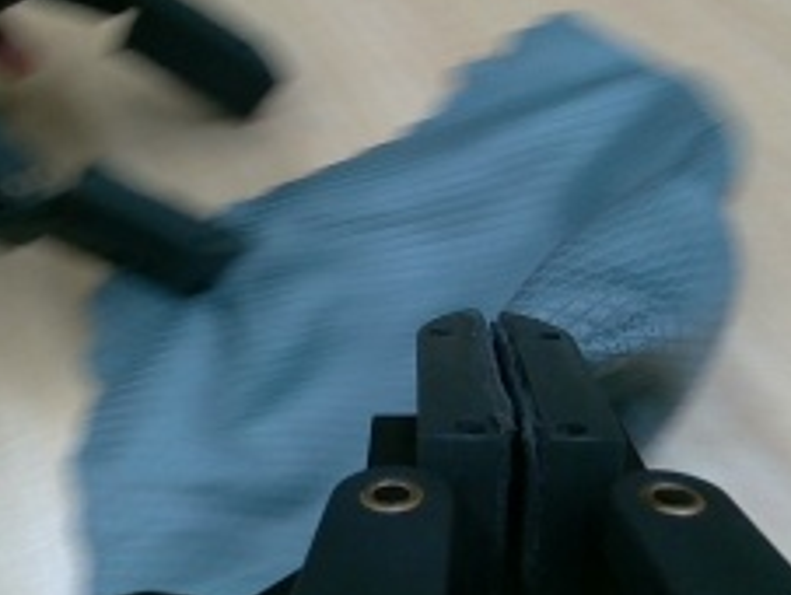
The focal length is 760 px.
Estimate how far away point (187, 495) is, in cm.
15.7
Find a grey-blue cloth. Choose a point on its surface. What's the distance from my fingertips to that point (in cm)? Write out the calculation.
Where the fingertips would meet: at (485, 411), depth ≈ 11.2 cm
Grey-blue cloth: at (533, 208), depth ≈ 19.1 cm
Forward = object depth − fingertip depth = 19.1 − 11.2 = 7.9 cm
Right of the fingertips ≈ 1.9 cm
Down from the fingertips ≈ -4.5 cm
Distance = √(forward² + right² + down²) = √(7.9² + 1.9² + (-4.5)²) = 9.3 cm
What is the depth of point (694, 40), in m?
0.234
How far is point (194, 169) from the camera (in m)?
0.209
